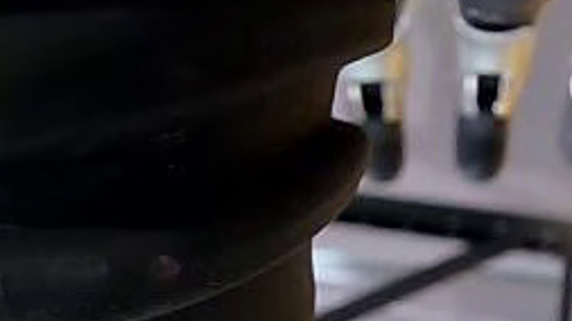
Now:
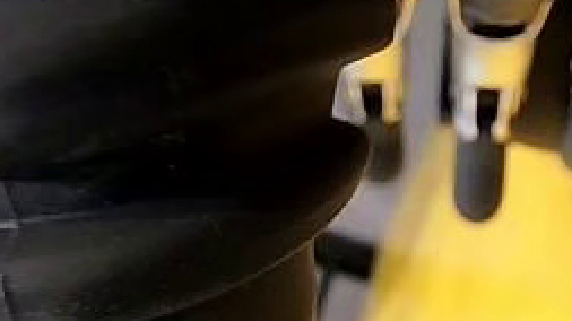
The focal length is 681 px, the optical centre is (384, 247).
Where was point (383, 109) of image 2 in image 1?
on the gripper
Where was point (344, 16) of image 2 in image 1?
on the gripper
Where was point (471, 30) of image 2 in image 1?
on the gripper
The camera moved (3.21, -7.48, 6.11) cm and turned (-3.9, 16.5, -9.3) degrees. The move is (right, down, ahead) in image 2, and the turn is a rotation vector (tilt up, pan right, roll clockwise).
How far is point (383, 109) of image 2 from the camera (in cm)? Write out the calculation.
Match in image 1: it moves with the camera, so can't triangulate
Depth ≈ 15.1 cm
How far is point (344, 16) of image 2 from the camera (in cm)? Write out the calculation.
Match in image 1: it moves with the camera, so can't triangulate
Depth ≈ 6.4 cm
